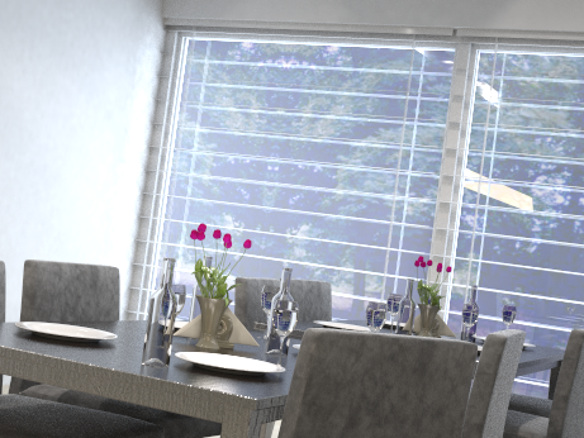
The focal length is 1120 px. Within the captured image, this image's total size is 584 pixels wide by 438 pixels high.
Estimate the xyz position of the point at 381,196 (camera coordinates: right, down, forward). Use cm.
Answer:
(48, -12, 611)

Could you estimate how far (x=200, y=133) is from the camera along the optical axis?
658 cm

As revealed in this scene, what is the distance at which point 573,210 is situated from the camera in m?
5.72

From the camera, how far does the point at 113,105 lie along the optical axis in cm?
619

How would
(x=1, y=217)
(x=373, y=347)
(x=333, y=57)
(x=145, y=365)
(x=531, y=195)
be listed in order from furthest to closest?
(x=333, y=57) > (x=531, y=195) > (x=1, y=217) > (x=145, y=365) > (x=373, y=347)

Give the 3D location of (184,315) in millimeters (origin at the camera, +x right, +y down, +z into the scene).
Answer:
(-629, 563, 6528)

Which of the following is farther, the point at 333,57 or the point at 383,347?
the point at 333,57

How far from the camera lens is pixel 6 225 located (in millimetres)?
5439

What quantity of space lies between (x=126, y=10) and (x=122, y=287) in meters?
1.60

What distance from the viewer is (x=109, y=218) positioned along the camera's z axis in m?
6.28

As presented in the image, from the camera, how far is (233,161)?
6478 millimetres

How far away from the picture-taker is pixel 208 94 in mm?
6573

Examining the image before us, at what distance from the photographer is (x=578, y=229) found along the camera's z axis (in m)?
5.70

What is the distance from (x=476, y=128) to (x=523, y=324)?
3.44 ft

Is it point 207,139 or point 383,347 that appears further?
point 207,139

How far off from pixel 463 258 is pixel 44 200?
2163mm

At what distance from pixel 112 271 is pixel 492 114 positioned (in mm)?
3251

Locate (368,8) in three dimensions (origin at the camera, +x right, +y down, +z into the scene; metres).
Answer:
(0.41, -1.14, 6.04)

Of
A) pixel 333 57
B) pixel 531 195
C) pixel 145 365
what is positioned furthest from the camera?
pixel 333 57

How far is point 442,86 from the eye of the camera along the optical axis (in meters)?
6.02

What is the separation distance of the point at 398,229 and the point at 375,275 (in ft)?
0.90

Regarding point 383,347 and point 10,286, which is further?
point 10,286

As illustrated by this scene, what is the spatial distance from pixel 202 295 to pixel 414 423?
0.75 meters
